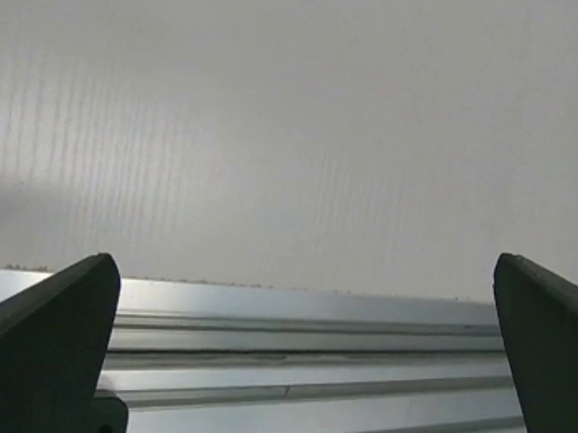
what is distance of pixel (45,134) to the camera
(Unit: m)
0.260 m
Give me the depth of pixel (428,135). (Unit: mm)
380 mm
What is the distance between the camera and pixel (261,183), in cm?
31.9 cm
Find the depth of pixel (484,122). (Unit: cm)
40.8 cm
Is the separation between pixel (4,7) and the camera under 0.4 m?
yes
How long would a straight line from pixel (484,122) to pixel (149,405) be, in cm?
26.3 cm
